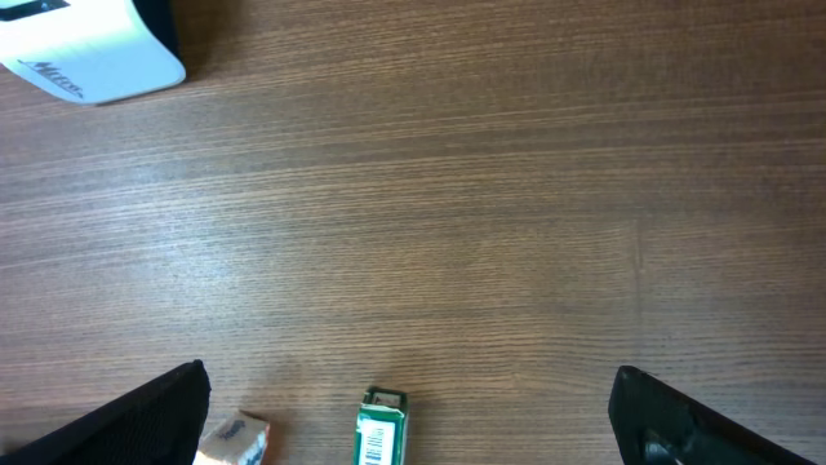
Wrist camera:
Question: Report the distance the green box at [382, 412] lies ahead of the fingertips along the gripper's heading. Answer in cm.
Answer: about 9.5 cm

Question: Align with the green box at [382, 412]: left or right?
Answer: left

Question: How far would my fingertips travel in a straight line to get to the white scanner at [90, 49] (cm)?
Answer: about 25.8 cm

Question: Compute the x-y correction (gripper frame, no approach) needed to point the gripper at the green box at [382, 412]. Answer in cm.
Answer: 1.5 cm to the left and 11.4 cm down

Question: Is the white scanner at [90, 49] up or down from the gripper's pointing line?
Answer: up

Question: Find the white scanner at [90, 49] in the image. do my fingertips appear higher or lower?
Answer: lower

